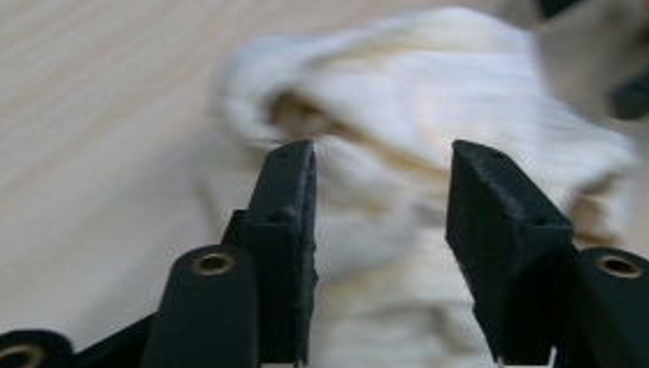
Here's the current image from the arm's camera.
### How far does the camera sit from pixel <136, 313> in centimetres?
15.7 centimetres.

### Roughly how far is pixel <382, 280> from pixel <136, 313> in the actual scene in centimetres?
7.8 centimetres.

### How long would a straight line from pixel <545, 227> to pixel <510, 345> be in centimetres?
2.0 centimetres.

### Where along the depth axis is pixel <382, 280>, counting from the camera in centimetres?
13.0 centimetres.

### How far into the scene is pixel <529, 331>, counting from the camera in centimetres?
7.8 centimetres.

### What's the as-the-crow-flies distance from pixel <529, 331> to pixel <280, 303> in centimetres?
3.8 centimetres.

